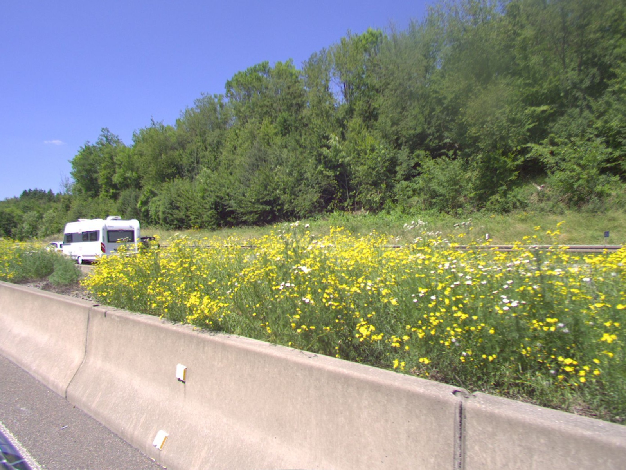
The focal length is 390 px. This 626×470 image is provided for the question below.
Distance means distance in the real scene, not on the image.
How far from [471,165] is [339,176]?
43.4 ft

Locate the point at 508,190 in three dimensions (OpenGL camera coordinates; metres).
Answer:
(14.10, 3.08, -28.87)

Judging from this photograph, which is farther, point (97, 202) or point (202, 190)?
point (97, 202)

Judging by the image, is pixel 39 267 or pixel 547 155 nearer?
pixel 39 267

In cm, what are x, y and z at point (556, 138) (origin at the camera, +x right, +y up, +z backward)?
(1829, 705, -3031)

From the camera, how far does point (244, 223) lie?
4334cm

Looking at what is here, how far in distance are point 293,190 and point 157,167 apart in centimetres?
2836

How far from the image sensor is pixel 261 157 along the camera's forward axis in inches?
1678

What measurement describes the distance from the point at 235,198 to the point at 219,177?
8.02m

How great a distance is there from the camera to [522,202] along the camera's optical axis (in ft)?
88.0

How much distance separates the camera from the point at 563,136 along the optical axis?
30.5m

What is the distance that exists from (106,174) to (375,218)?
54.4 m

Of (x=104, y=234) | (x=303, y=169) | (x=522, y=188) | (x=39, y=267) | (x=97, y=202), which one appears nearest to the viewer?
(x=39, y=267)

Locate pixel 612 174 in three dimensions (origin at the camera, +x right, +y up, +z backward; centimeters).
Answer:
(1786, 349, -2419)

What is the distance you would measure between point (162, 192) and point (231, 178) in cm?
1322

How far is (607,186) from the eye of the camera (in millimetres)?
23537

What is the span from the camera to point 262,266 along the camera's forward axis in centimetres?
369

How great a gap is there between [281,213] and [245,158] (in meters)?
10.8

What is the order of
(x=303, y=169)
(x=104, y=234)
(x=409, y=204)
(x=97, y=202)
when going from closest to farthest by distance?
(x=104, y=234) < (x=409, y=204) < (x=303, y=169) < (x=97, y=202)

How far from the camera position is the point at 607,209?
75.8 ft

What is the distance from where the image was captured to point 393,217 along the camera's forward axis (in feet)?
110

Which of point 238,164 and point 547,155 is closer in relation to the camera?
point 547,155

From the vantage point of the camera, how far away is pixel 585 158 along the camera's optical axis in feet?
81.0
